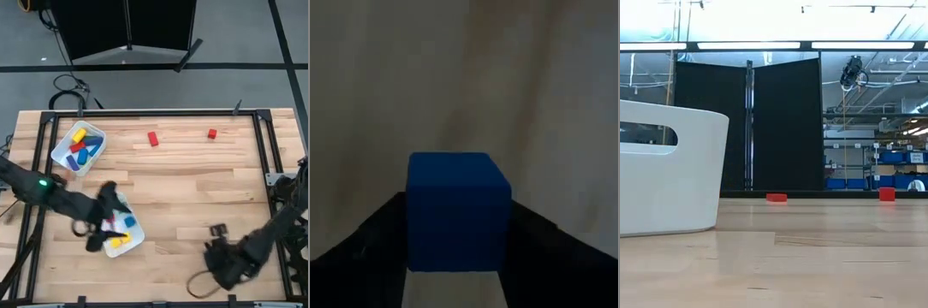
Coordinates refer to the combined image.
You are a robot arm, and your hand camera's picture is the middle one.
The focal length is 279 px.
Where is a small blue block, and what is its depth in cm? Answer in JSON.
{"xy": [456, 205], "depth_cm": 8.0}
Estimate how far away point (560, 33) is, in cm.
14.6
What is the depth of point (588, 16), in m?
0.148
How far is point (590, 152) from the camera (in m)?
0.155
